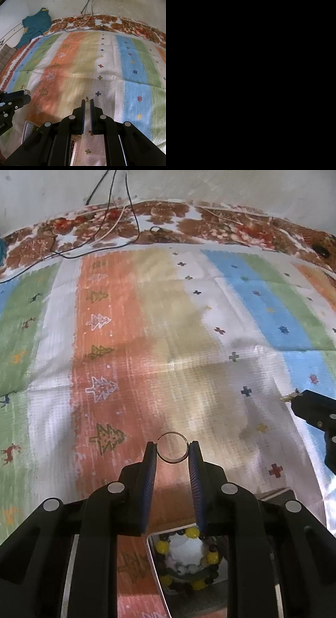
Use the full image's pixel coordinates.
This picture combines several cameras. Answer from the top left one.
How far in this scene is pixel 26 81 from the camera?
294mm

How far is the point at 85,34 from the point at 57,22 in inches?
19.51

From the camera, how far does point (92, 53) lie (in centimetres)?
33.3

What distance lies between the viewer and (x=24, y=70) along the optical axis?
33.8 cm

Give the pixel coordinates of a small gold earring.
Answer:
(87,98)

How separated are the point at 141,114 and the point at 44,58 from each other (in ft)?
1.556

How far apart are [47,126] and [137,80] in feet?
0.963

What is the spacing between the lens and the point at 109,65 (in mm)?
286

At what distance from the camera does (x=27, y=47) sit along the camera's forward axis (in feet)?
1.647

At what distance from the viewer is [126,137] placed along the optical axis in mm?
47

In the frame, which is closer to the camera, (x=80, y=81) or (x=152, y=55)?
(x=80, y=81)

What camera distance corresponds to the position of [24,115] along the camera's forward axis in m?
0.207

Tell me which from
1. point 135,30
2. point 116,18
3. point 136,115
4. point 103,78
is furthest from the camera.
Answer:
point 116,18

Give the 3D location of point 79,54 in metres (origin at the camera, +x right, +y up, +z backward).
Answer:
(-0.019, 0.131, -0.342)

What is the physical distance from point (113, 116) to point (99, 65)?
18.9cm

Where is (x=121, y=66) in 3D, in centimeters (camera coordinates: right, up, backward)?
(15.1, 6.6, -27.8)

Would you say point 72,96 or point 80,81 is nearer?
point 72,96

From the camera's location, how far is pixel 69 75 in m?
0.282
